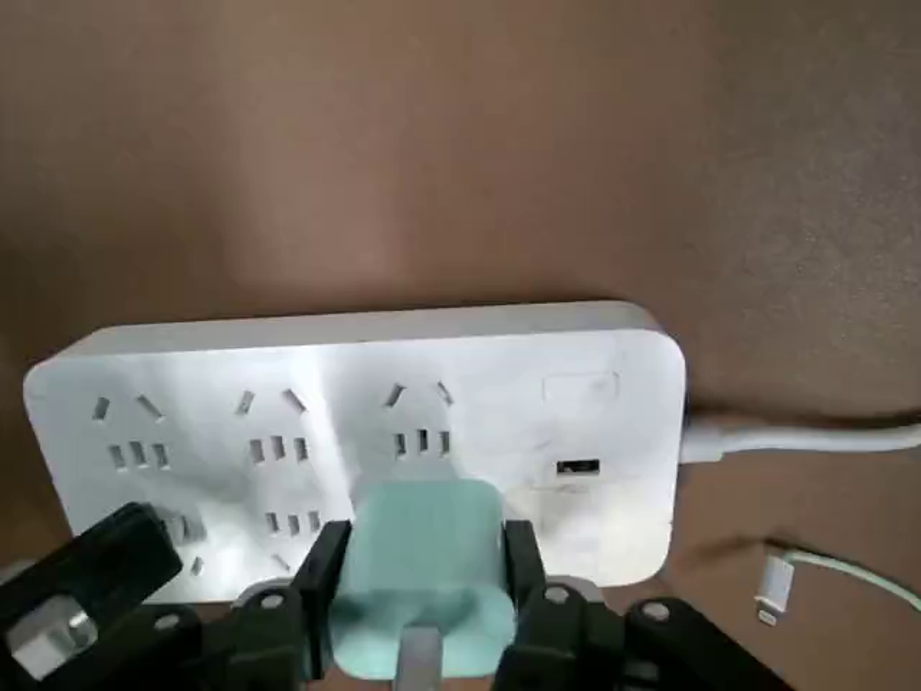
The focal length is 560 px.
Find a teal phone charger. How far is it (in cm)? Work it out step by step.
Location: (422, 542)
Edges: (338, 581), (504, 577)
Size in pixels = √((504 − 338)² + (581 − 577)²) = 166 px
True size ≈ 3.7 cm
Distance from the camera = focal length × true size ÷ size in pixels = 560 × 3.7 ÷ 166 = 12.5 cm
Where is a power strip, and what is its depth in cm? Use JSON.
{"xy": [505, 375], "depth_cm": 14.9}
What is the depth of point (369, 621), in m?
0.123
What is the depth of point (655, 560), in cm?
17.2
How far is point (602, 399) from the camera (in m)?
0.152
